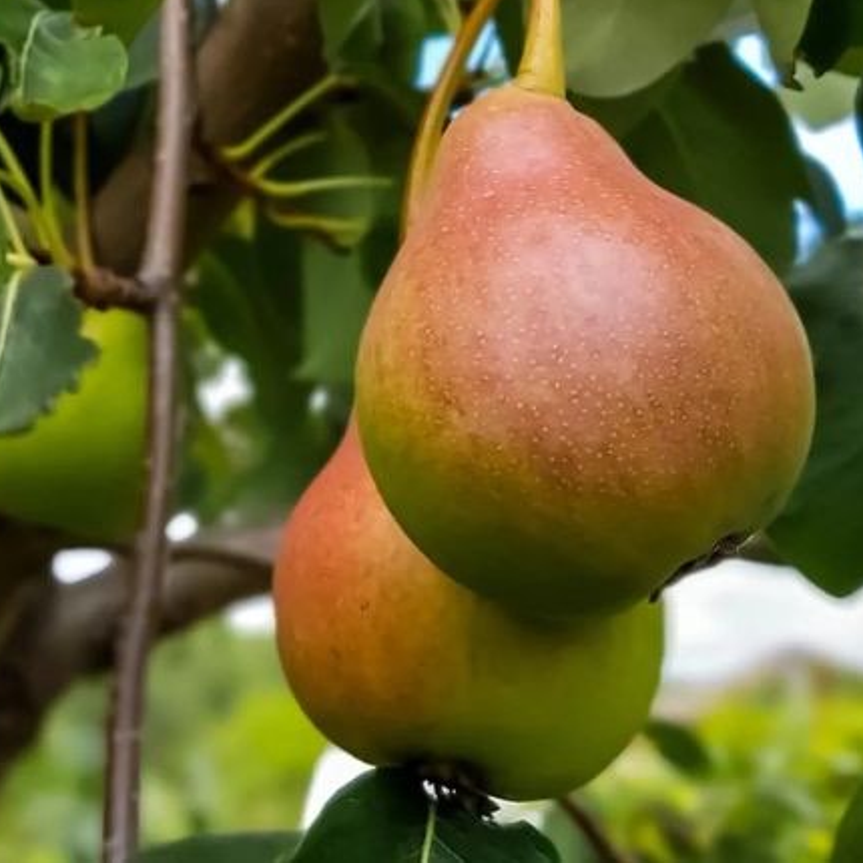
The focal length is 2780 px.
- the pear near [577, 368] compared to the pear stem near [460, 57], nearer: the pear
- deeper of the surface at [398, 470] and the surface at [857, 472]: the surface at [857, 472]
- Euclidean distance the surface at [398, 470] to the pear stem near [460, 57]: 0.10 metres
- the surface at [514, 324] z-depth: 0.41 metres
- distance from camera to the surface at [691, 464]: 0.41 metres
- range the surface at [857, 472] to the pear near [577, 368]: 0.15 metres
